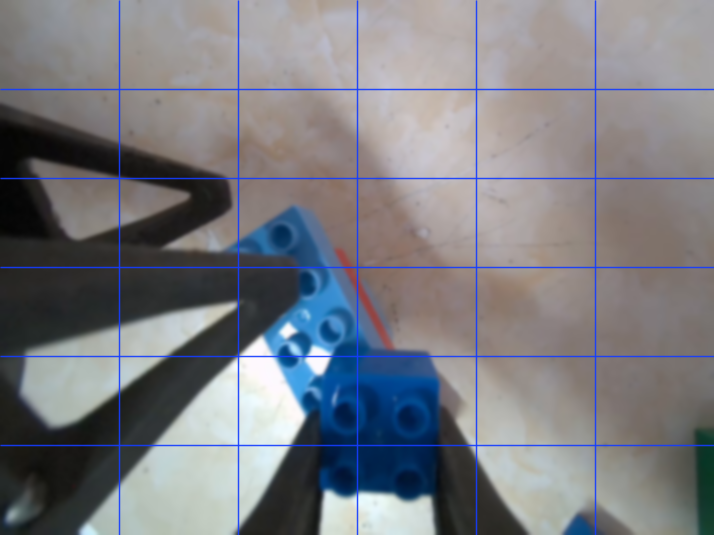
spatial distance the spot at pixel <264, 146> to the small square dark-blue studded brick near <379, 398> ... 6 inches.
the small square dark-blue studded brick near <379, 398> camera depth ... 3 inches.
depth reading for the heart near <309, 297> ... 4 inches.
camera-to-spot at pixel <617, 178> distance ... 6 inches.
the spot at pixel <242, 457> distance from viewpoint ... 7 inches.
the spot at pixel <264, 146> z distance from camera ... 7 inches.
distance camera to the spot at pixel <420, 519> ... 7 inches.
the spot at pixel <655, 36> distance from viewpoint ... 6 inches.
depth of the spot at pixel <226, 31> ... 7 inches.
